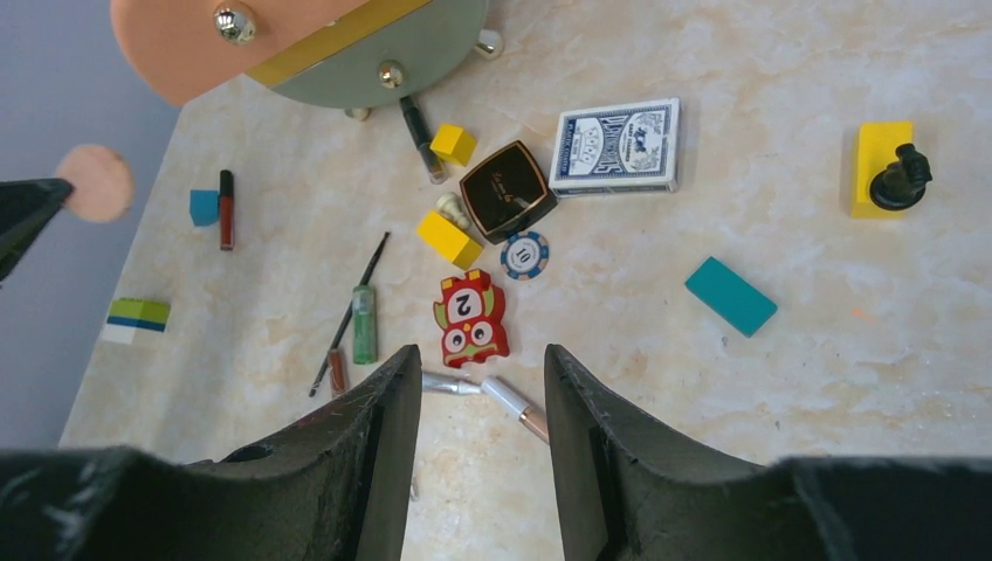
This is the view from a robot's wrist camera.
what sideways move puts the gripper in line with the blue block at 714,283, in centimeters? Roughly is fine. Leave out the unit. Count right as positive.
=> +14
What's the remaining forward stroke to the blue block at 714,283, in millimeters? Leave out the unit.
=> 125
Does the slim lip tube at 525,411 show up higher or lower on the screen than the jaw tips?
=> Lower.
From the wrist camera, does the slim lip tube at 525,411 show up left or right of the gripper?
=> right
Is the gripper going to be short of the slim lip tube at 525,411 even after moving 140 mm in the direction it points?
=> No.
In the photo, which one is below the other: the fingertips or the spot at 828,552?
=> The spot at 828,552.
